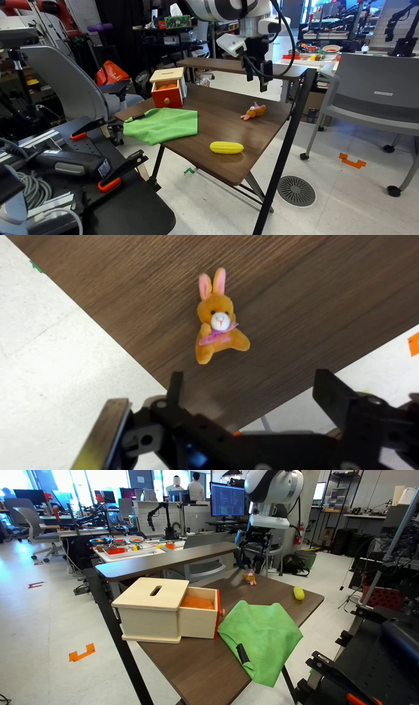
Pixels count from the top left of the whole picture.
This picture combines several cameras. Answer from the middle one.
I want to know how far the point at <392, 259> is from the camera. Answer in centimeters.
Roughly 24.4 centimeters
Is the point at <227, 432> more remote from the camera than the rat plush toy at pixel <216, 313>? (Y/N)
N
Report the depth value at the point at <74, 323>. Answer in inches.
Roughly 37.4 inches
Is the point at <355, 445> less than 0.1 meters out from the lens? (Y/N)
Y
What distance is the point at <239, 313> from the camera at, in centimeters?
Roughly 25.8 centimeters
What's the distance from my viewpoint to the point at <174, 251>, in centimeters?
Roughly 22.7 centimeters
